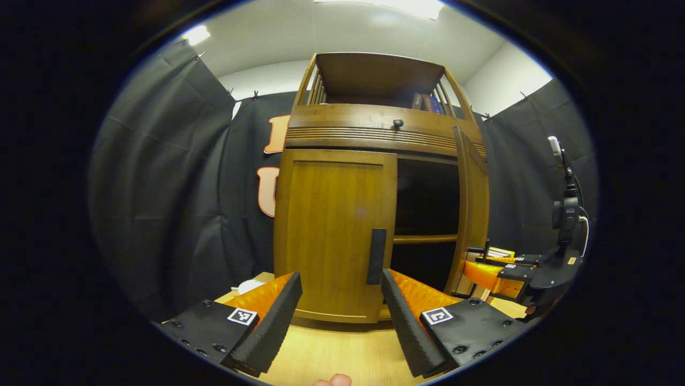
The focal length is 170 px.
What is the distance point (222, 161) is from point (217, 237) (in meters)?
0.538

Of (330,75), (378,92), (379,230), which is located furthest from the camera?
(378,92)

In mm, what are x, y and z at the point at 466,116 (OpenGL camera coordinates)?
(422, 307, -409)

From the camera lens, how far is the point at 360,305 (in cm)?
37.7

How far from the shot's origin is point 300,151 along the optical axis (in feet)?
1.320

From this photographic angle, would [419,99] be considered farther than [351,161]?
Yes

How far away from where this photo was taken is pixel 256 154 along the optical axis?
936 millimetres

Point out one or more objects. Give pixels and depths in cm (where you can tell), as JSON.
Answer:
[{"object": "shoe cabinet", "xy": [374, 134], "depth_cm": 39.8}, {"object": "pale wooden floor", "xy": [342, 348]}]

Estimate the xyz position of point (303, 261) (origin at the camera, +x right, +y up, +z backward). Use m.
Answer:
(-0.097, -0.185, -0.388)

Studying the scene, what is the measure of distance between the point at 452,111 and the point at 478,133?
0.196m

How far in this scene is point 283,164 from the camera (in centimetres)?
40.3

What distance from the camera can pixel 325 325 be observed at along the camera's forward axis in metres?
0.417

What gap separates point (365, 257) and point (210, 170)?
3.314 feet

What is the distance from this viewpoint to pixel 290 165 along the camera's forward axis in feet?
1.317

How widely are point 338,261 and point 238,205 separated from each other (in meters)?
0.872

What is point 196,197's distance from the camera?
2.337 ft

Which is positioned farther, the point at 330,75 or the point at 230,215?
the point at 230,215

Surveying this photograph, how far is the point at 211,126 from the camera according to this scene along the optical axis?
757 mm
